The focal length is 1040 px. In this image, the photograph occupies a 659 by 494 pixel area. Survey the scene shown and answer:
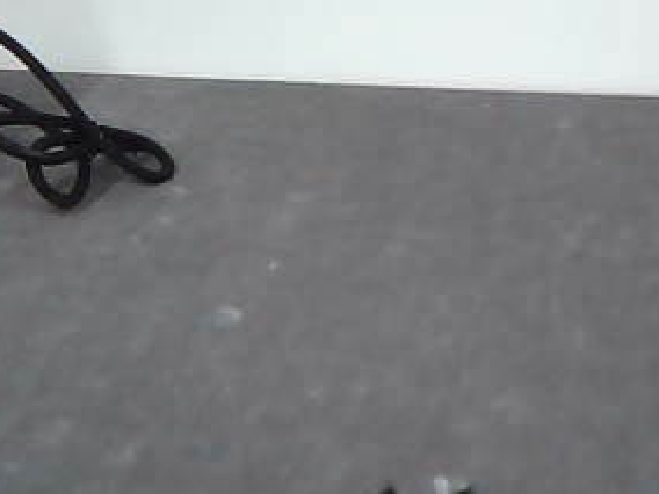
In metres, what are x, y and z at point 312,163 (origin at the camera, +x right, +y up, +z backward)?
(-0.010, 0.051, -0.649)

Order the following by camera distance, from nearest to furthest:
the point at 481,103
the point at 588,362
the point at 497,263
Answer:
the point at 588,362 < the point at 497,263 < the point at 481,103

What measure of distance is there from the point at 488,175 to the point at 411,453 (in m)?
0.28

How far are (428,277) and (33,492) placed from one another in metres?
0.21

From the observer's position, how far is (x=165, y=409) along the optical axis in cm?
41.1

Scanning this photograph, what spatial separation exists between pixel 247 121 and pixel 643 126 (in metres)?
0.27

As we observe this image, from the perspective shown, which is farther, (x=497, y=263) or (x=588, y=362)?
(x=497, y=263)

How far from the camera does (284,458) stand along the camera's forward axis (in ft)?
1.25

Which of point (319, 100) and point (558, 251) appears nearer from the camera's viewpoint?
point (558, 251)

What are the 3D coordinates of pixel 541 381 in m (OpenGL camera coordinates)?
(0.087, -0.055, -0.420)

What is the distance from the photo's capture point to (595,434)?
0.39 m

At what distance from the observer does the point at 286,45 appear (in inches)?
31.40

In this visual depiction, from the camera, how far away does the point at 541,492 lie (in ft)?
1.17

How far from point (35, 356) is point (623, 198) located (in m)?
0.33

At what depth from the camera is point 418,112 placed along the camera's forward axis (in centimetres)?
73.3

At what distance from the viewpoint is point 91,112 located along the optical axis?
739 mm

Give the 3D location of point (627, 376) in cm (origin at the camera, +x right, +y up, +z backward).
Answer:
(12.3, -5.3, -41.9)

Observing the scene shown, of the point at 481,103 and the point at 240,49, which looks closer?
the point at 481,103

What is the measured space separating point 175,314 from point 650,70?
0.45 meters

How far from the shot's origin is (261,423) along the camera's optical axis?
0.40 metres

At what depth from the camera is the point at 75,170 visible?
62.0 cm

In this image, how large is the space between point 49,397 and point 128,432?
4.3 centimetres

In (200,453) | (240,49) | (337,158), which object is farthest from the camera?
(240,49)
